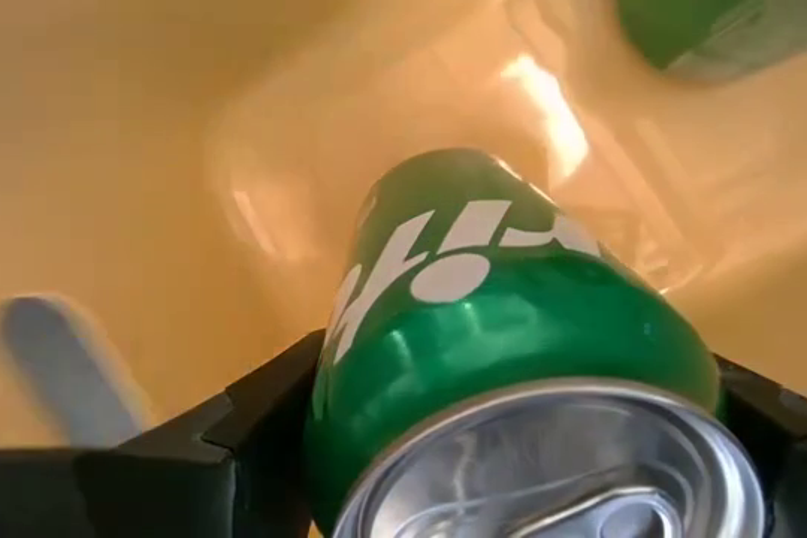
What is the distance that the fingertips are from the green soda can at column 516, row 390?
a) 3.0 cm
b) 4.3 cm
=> b
